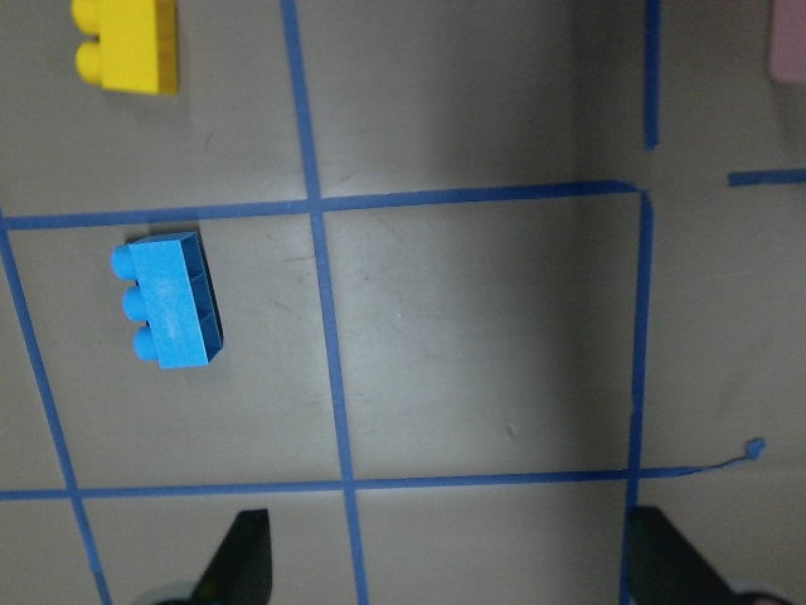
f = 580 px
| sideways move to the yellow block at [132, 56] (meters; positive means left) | 0.189 |
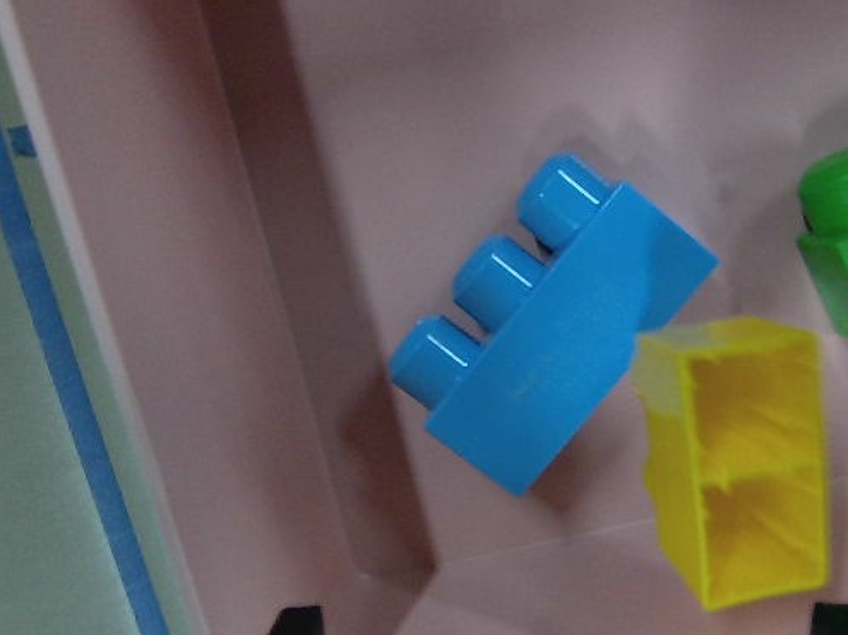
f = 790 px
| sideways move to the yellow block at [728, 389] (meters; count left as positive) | -0.049 |
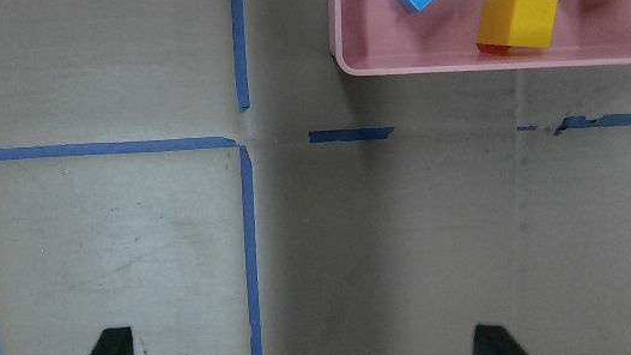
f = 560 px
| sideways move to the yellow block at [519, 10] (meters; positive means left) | -0.173 |
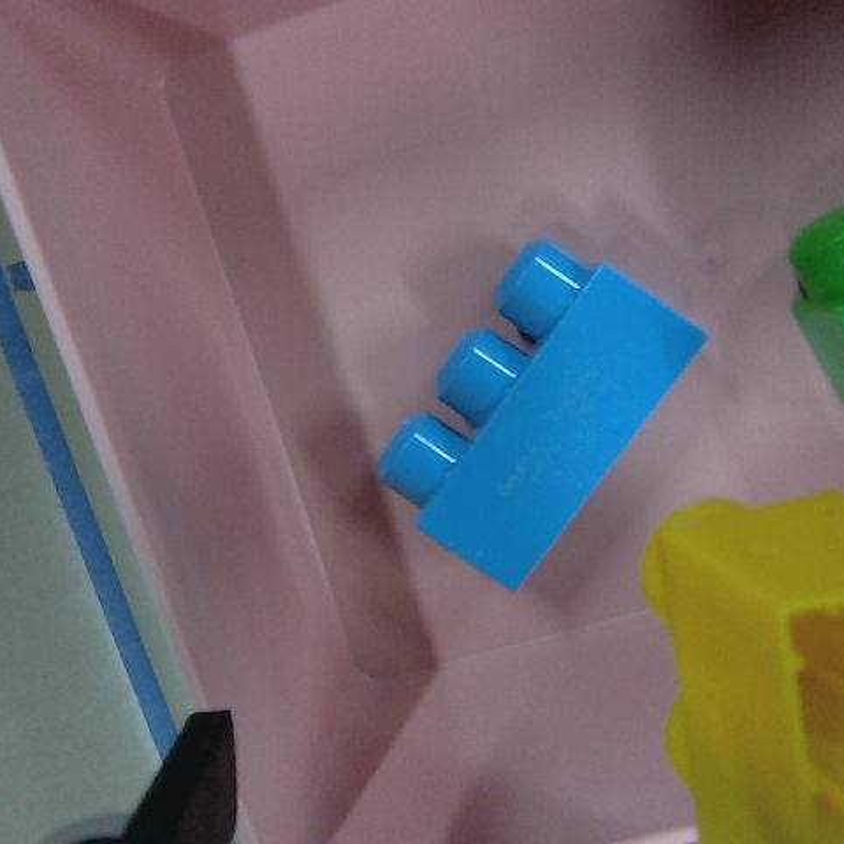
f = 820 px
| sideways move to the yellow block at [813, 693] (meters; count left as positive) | -0.055 |
